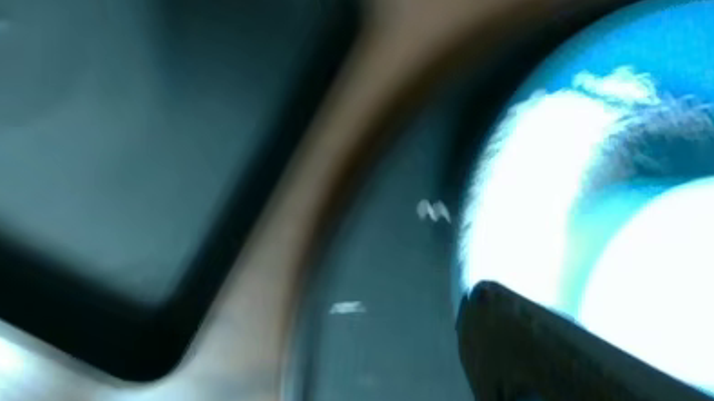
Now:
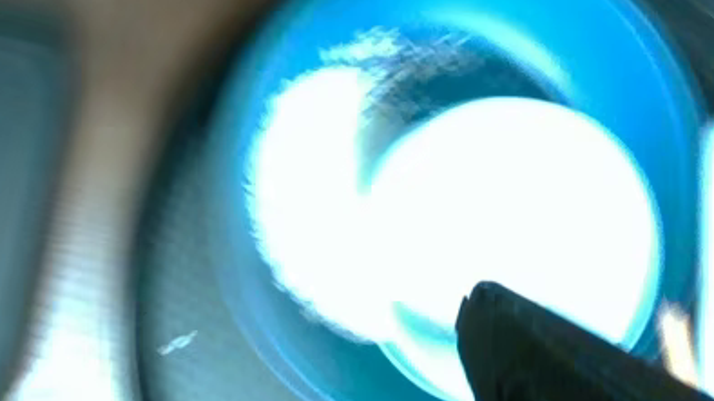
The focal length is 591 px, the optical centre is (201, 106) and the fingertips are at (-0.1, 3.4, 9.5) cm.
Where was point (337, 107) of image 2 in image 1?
[575, 134]
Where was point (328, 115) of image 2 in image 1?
[564, 138]
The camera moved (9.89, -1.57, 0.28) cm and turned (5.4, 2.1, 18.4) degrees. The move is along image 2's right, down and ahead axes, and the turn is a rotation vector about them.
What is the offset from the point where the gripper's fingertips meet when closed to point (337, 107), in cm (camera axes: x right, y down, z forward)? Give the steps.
Match in image 1: (575, 134)
Lens distortion: small
Without the rotation = (575, 134) rotated by (-5.4, -2.1, -18.4) degrees = (544, 74)
Parallax in x = 544 - 337 = 207 px
Pixels from centre = 544 - 201 = 343 px
Depth = (focal length · move right - pixels from centre · move ahead) / parallax = (591 · 9.89 - 343 · 0.28) / 207 = (5844.99 - 96.04) / 207 = 5748.95 / 207 = 27.8 cm
Right of the camera = (x - centre x) · depth / focal length = (337 - 201) · 27.8 / 591 = 6.4 cm
Down from the camera = (y - centre y) · depth / focal length = (107 - 106) · 27.8 / 591 = 0.0 cm
Offset = (right, down, depth) - fingertips = (6.4, 0.0, 27.8) - (-0.1, 3.4, 9.5) = (6.5, -3.4, 18.3) cm
If I closed now, would that point be between the fingertips? no
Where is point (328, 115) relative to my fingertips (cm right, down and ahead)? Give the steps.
Match in image 1: (564, 138)
Lens distortion: small
Without the rotation = (564, 138) rotated by (-5.4, -2.1, -18.4) degrees = (536, 81)
Parallax in x = 536 - 328 = 208 px
Pixels from centre = 536 - 201 = 335 px
Depth = (focal length · move right - pixels from centre · move ahead) / parallax = (591 · 9.89 - 335 · 0.28) / 208 = (5844.99 - 93.8) / 208 = 5751.19 / 208 = 27.6 cm
Right of the camera = (x - centre x) · depth / focal length = (328 - 201) · 27.6 / 591 = 5.9 cm
Down from the camera = (y - centre y) · depth / focal length = (115 - 106) · 27.6 / 591 = 0.4 cm
Offset = (right, down, depth) - fingertips = (5.9, 0.4, 27.6) - (-0.1, 3.4, 9.5) = (6.0, -3.0, 18.1) cm
If I closed now, would that point be between the fingertips? no
